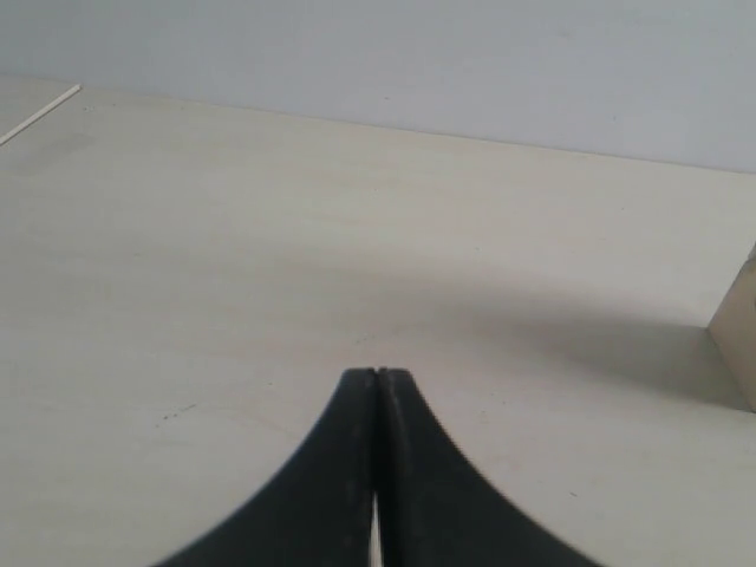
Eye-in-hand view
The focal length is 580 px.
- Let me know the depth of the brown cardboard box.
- 0.40 meters
